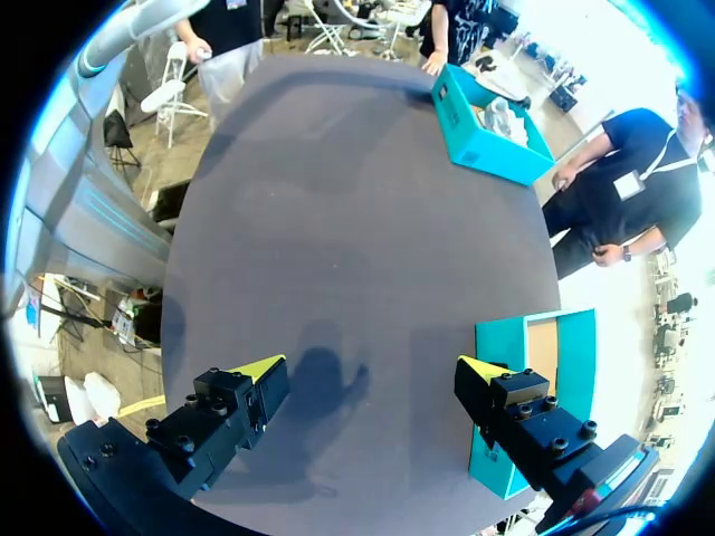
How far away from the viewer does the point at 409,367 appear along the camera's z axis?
0.402 m

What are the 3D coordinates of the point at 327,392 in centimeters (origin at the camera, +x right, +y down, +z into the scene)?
(-7.8, 20.4, 36.4)

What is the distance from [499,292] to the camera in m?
0.478

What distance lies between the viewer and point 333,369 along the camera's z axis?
1.236 ft

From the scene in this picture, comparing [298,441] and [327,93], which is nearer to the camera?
[298,441]

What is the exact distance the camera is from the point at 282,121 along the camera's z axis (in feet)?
1.584

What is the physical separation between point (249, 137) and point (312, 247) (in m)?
0.351

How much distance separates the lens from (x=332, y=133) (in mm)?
497

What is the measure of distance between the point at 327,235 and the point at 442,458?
1.698 feet

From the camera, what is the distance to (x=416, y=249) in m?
0.461

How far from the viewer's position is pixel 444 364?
0.415m

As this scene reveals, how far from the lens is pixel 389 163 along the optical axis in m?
0.503

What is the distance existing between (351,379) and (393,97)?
0.769m

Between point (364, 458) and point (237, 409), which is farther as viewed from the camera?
point (364, 458)

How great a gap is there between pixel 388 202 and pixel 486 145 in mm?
295

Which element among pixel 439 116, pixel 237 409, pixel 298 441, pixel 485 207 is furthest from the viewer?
pixel 439 116

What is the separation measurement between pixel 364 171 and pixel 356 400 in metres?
0.463

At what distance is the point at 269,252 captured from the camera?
0.403 meters

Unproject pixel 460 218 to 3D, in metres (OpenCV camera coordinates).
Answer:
(0.201, -0.129, 0.503)

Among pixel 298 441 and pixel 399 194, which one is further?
pixel 399 194

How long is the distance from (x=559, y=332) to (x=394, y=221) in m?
0.532

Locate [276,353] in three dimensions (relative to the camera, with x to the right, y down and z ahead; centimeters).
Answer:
(-16.6, 13.5, 36.4)

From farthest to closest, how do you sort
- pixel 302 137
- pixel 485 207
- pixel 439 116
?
pixel 439 116 → pixel 485 207 → pixel 302 137
